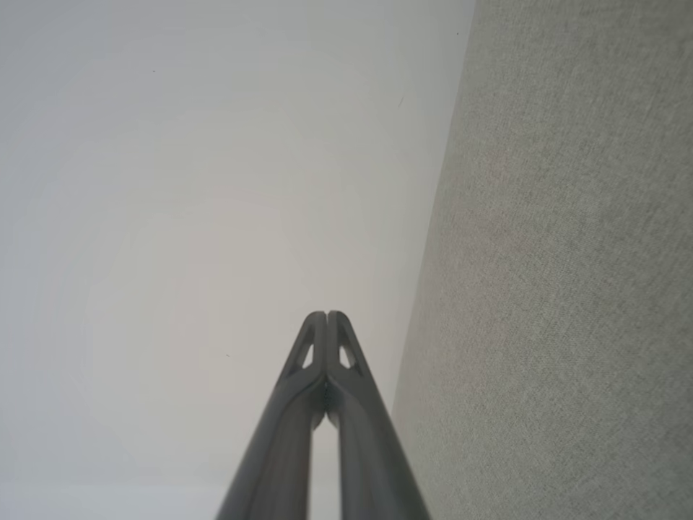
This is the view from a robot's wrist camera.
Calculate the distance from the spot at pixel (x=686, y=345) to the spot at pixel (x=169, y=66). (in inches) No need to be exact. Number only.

22

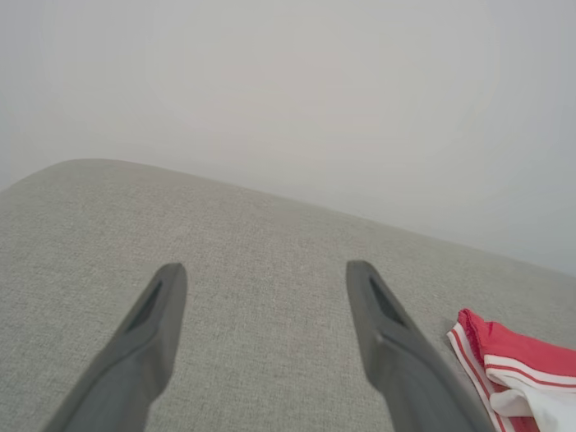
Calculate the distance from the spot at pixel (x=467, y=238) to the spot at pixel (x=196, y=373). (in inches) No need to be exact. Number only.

24

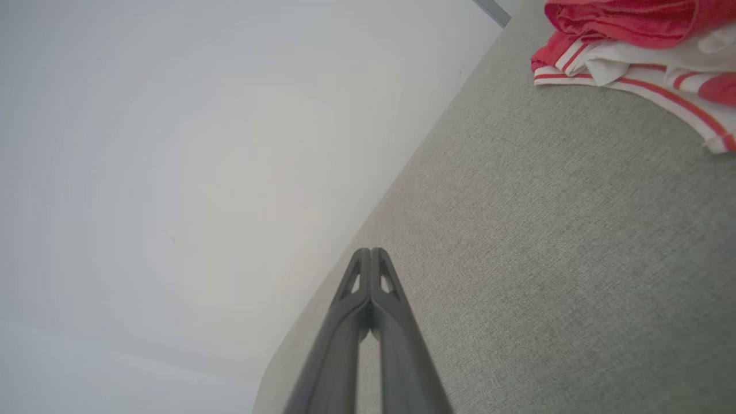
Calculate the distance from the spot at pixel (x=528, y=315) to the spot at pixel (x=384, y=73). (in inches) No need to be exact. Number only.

19

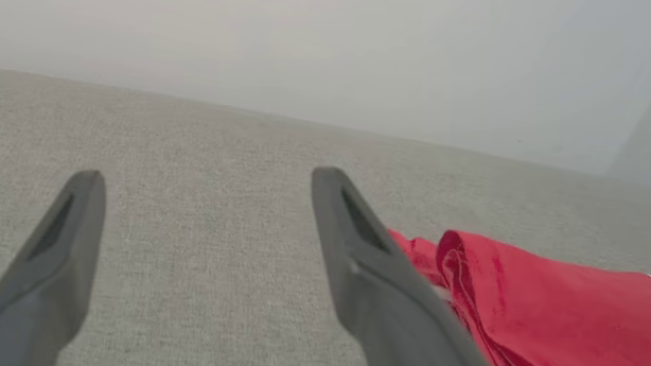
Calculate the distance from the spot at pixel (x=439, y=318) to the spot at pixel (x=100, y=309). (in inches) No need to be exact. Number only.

9

